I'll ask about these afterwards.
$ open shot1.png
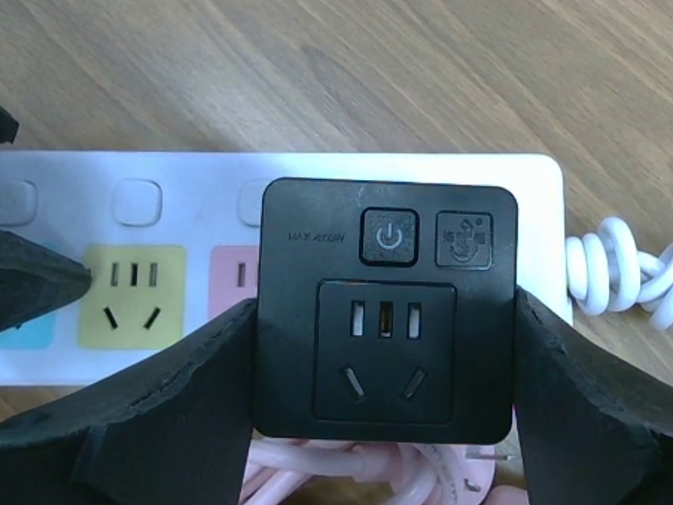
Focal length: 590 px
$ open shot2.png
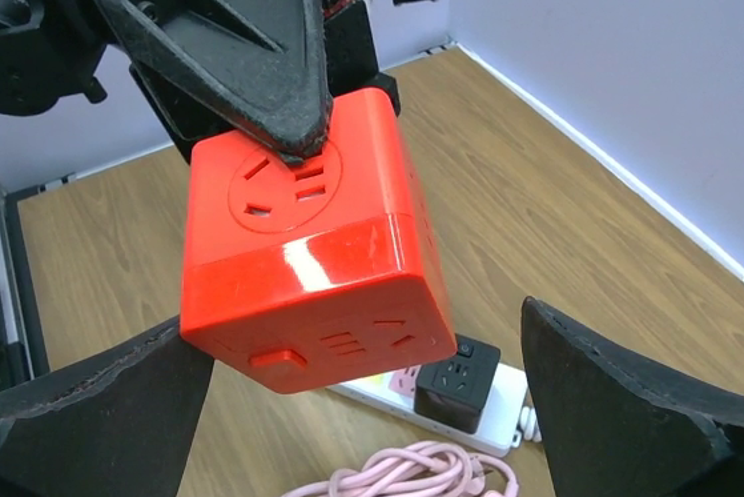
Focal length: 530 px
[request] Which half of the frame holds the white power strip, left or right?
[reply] right
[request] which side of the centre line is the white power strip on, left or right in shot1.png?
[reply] left
